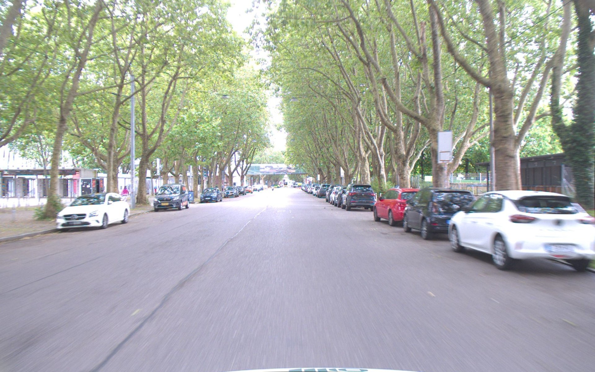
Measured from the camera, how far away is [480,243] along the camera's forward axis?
10.6 metres

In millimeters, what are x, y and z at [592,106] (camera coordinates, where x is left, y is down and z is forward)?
(-13697, -3451, 23672)

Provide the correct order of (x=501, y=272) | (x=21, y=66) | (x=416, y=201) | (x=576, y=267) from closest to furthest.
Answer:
(x=501, y=272) < (x=576, y=267) < (x=416, y=201) < (x=21, y=66)

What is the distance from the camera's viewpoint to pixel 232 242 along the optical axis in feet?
44.9

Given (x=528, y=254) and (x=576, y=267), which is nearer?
(x=528, y=254)

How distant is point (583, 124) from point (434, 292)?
2075 centimetres

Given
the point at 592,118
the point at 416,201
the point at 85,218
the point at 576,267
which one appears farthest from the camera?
the point at 592,118

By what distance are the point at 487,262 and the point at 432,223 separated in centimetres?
430

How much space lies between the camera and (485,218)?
33.8 ft

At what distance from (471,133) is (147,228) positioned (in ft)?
111

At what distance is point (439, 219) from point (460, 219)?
8.36 feet

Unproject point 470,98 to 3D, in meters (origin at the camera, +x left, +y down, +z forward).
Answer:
(-18.28, -8.82, 54.51)

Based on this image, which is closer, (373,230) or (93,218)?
(373,230)

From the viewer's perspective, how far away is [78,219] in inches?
772

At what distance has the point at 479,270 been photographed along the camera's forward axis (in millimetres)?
9241

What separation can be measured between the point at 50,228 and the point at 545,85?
2795cm

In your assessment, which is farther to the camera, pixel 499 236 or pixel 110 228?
pixel 110 228

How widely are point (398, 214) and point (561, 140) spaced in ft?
39.4

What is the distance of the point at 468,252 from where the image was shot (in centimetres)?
1164

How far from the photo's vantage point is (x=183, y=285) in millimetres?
7808

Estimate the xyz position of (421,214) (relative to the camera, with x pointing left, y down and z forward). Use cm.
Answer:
(-364, 90, 1524)

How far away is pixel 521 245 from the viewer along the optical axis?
8.81m

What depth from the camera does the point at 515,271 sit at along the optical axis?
9.08 meters
